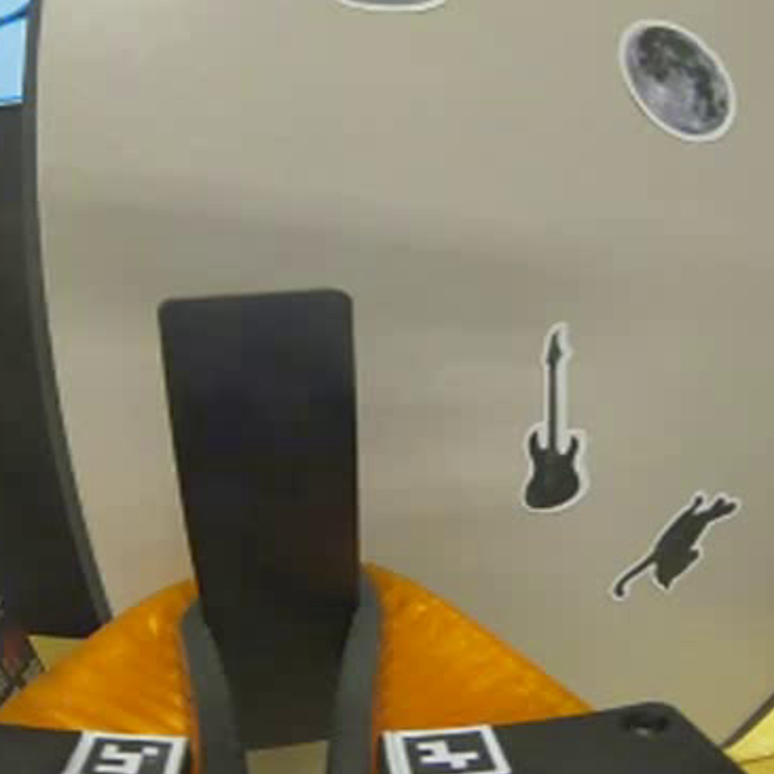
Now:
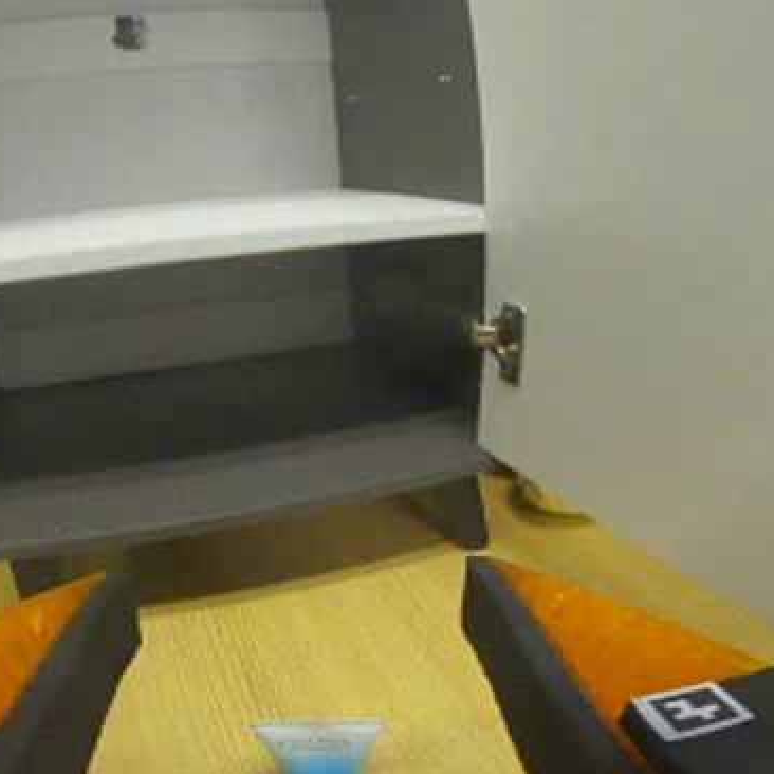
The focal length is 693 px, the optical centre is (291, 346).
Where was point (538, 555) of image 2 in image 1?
hidden
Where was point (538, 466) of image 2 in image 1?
hidden
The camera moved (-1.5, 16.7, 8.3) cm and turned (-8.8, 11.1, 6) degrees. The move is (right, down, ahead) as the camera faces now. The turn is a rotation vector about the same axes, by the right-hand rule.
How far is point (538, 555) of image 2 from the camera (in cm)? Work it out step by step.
Same point in image 1: hidden, so can't triangulate
Estimated depth ≈ 56.9 cm
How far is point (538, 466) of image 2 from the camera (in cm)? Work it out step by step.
Same point in image 1: hidden, so can't triangulate
Estimated depth ≈ 48.4 cm
